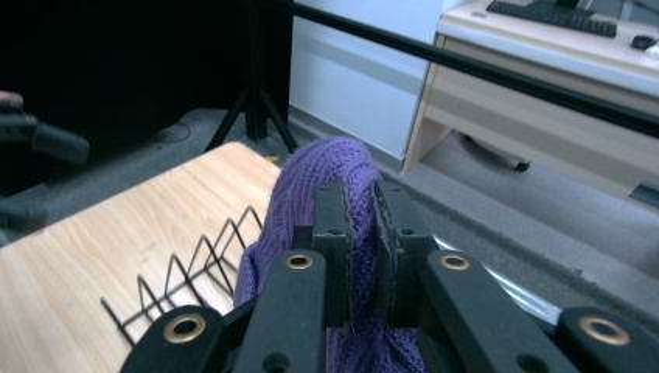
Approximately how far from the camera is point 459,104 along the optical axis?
135.8cm

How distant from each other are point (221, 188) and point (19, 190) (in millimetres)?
1363

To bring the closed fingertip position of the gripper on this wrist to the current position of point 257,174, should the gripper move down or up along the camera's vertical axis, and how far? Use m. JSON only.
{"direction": "up", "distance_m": 0.029}

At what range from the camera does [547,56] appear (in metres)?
1.052

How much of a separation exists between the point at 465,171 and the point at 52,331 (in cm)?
169.6

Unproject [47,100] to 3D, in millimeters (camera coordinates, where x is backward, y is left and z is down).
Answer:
(-1296, 1089, -332)

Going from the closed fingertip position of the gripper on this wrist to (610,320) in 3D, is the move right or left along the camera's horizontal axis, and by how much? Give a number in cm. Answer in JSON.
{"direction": "right", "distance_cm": 3.7}

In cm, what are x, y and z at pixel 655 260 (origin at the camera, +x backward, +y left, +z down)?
(-138.7, -134.5, 30.6)

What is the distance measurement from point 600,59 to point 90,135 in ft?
6.351

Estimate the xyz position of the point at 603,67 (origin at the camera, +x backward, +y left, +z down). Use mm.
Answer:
(-985, -807, -348)

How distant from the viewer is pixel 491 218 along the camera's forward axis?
58.42 inches

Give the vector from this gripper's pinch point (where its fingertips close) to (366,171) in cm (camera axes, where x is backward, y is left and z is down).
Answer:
(-1.2, -0.5, -1.2)

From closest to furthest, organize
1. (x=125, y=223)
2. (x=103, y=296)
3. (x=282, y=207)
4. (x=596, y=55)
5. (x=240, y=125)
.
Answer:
(x=282, y=207)
(x=103, y=296)
(x=125, y=223)
(x=596, y=55)
(x=240, y=125)

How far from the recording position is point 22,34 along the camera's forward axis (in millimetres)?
1140

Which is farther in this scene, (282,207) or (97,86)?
(97,86)

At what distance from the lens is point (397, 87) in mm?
1467

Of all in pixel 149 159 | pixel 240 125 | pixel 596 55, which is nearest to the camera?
pixel 596 55

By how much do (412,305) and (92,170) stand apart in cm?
191.1

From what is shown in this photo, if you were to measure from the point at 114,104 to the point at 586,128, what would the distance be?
1878 millimetres

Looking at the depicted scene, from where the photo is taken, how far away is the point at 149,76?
156.8cm

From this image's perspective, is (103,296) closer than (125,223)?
Yes

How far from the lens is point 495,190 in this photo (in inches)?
64.29

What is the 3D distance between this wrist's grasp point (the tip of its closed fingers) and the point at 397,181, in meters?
1.553

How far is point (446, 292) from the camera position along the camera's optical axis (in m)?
0.061

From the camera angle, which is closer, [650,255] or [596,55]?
[596,55]

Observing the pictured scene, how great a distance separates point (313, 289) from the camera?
0.061 meters

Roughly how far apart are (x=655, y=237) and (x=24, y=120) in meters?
2.102
